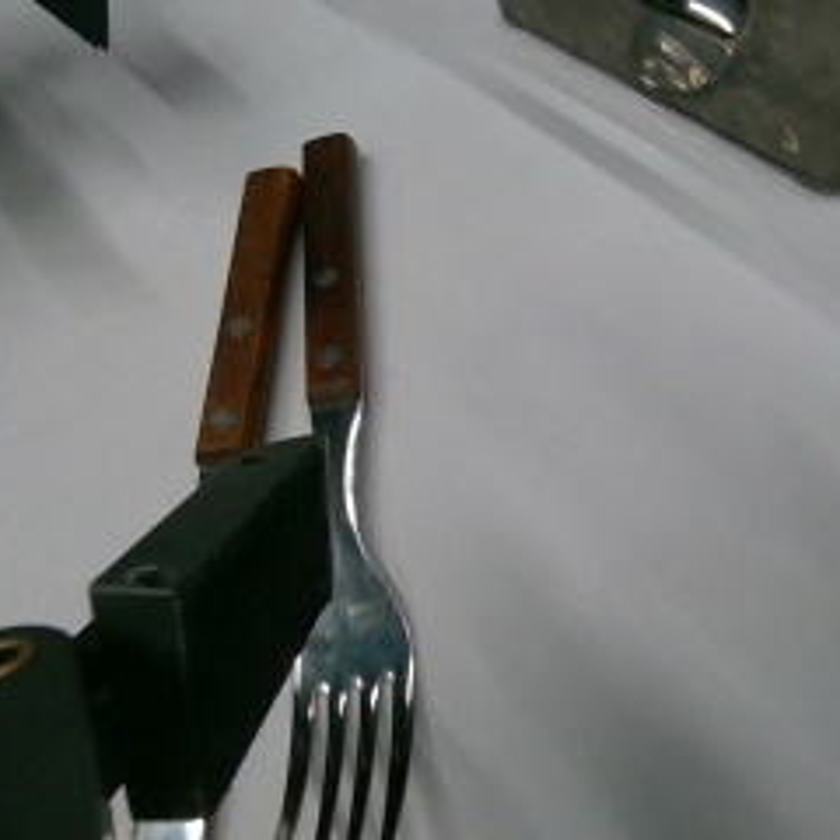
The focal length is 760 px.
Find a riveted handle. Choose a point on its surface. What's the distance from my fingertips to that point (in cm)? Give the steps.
Where the fingertips would meet: at (594, 464), depth ≈ 11.2 cm
Riveted handle: at (232, 414), depth ≈ 17.6 cm
Ahead = object depth - fingertip depth = 17.6 - 11.2 = 6.4 cm
Right of the fingertips ≈ -7.9 cm
Down from the fingertips ≈ -0.8 cm
Total distance = √(ahead² + right² + down²) = √(6.4² + (-7.9)² + (-0.8)²) = 10.2 cm
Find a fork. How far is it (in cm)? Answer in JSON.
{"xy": [351, 677], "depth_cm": 14.6}
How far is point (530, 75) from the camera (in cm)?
24.9
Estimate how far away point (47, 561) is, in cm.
17.2
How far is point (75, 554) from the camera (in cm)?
17.3
